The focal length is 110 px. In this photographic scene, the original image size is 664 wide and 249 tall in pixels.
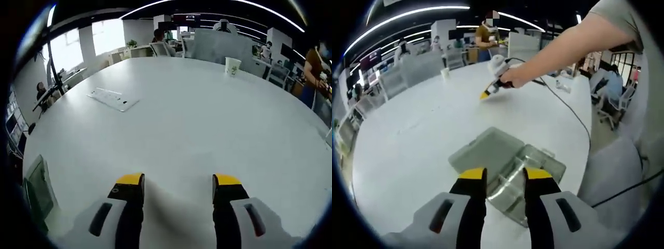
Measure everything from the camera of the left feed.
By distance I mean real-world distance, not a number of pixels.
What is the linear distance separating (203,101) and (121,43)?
16.195 feet

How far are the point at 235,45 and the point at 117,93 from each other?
809 millimetres

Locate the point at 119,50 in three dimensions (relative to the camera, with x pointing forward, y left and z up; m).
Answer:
(3.234, 2.190, 3.077)

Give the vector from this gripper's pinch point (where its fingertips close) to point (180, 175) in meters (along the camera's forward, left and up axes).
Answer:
(0.003, 0.003, -0.007)

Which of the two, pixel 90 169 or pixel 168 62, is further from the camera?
pixel 168 62

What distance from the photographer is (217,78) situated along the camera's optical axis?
0.36 meters

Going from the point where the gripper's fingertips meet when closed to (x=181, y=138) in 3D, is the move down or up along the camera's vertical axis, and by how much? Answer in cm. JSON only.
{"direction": "up", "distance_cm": 3.7}

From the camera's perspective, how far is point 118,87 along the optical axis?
0.34 m

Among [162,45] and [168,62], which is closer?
[168,62]

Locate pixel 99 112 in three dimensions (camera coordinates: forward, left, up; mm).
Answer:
(238, 197, 38)

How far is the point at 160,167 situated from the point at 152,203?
52 millimetres

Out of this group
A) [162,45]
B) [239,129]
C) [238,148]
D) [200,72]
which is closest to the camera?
[238,148]

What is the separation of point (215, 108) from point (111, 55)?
4.51m

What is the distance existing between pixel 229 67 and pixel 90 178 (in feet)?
1.78

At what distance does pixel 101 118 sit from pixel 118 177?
0.518 ft

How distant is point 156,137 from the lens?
0.577 ft

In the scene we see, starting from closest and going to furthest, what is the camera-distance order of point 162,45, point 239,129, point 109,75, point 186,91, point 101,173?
point 101,173
point 239,129
point 186,91
point 109,75
point 162,45

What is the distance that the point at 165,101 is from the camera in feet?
0.81

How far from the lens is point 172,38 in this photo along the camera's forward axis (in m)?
2.76

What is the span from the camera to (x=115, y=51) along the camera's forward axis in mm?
3161

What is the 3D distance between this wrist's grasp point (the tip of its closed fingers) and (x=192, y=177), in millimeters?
16

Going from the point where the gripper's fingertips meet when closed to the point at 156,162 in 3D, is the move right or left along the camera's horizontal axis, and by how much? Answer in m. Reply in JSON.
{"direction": "left", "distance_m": 0.035}

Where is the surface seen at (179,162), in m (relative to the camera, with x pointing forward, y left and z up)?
(0.144, -0.007, -0.049)

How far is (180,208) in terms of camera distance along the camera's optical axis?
100 millimetres

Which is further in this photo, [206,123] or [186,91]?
[186,91]

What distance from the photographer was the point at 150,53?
3273 mm

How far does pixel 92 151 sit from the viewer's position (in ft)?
0.51
